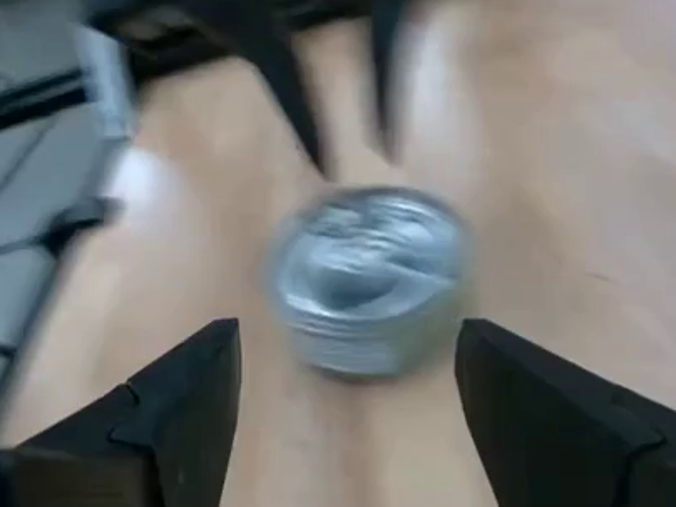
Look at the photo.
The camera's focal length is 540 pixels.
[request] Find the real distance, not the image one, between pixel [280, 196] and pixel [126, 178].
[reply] 0.150 m
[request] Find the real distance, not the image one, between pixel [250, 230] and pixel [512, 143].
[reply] 0.161 m
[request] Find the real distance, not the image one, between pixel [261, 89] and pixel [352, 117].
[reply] 0.117 m
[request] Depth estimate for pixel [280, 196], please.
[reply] 0.340 m
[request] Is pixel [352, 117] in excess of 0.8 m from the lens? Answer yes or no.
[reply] No
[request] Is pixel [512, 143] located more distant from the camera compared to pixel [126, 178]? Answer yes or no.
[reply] No
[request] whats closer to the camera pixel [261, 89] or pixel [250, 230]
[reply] Pixel [250, 230]
